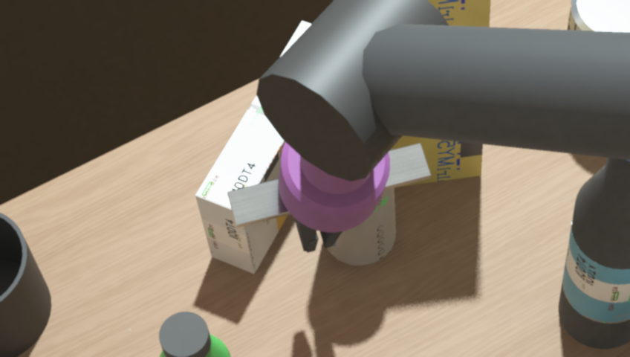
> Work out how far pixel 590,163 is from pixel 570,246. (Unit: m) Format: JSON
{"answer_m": 0.167}
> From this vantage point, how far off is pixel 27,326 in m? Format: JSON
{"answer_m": 1.000}
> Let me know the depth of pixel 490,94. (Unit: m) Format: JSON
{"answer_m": 0.601}
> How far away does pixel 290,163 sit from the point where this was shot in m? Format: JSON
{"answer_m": 0.807}
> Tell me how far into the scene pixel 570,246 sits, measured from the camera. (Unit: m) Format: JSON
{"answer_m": 0.920}
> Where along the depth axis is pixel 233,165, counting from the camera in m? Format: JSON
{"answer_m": 0.987}
